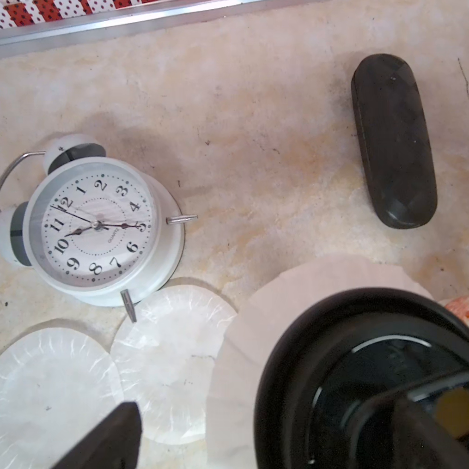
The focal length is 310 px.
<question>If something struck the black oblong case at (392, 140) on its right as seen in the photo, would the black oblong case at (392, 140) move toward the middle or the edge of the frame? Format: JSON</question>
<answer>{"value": "the middle"}</answer>
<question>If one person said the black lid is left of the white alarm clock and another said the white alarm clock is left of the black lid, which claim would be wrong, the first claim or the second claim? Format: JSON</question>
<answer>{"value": "the first claim"}</answer>
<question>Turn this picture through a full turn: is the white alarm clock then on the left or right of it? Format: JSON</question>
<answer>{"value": "left"}</answer>
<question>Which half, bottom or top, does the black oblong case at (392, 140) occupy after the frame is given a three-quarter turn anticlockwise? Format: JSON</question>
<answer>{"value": "bottom"}</answer>
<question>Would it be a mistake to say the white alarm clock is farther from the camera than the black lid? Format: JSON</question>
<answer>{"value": "no"}</answer>
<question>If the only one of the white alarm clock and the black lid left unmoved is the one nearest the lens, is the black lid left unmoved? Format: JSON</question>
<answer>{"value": "yes"}</answer>
